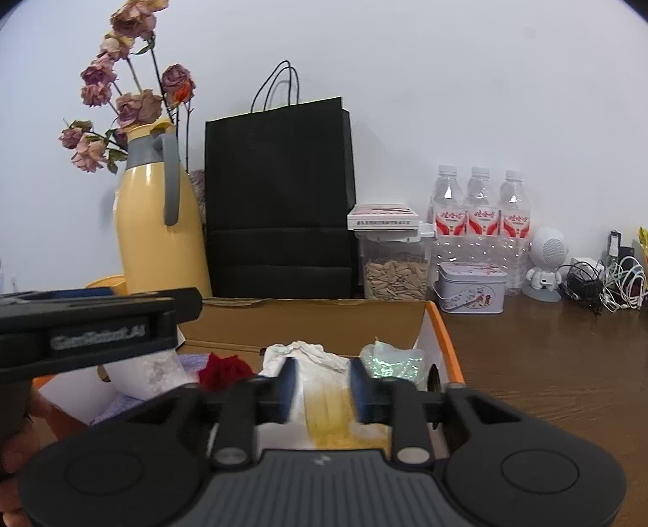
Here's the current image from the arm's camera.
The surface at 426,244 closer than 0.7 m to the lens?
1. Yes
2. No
1

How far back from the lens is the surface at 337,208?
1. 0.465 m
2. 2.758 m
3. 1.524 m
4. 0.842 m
1

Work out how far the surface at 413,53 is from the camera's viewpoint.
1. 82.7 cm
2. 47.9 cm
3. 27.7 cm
2

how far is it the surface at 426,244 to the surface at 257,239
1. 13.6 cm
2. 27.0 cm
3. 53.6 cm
2

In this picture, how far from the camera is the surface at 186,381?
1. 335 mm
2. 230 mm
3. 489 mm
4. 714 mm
2

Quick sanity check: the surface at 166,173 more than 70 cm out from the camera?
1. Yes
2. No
2

